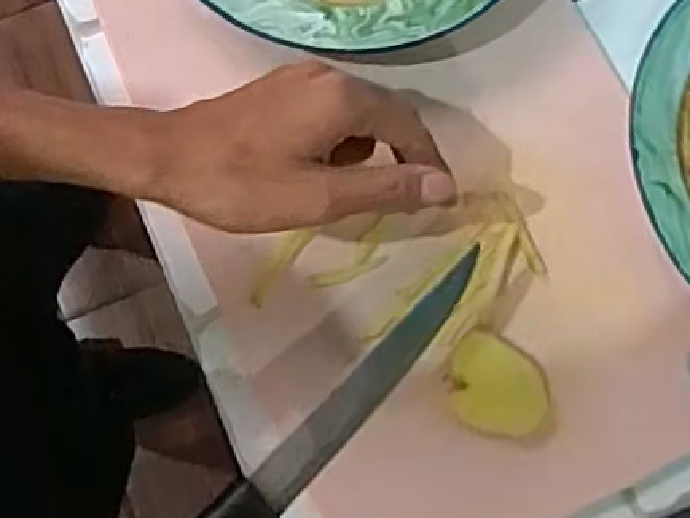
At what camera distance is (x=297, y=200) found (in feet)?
1.202

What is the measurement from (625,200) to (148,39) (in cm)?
26.0

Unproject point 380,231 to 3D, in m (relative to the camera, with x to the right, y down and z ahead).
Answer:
(0.015, -0.016, 0.467)

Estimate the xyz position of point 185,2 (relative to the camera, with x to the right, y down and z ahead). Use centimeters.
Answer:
(-8.7, -13.9, 46.7)

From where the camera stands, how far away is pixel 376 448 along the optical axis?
0.464 m

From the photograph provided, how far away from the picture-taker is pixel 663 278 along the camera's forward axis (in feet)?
1.596

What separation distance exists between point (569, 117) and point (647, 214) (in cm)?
6.1

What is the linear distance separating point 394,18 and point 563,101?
0.340 feet

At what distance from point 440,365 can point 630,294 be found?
0.341ft

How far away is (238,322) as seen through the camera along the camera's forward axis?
461mm

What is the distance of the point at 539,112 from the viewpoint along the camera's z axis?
19.23 inches

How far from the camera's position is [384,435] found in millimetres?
464

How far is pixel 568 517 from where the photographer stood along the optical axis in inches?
18.65

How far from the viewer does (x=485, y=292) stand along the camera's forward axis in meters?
0.468

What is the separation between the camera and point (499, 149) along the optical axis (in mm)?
481

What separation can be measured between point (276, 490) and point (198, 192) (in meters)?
0.126

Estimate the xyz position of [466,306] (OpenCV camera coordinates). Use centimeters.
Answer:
(5.6, 2.0, 46.4)
